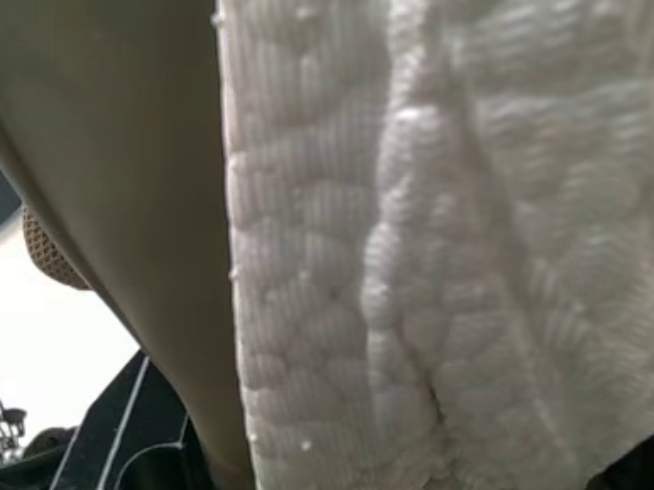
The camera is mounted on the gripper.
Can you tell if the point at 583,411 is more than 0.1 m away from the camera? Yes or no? No
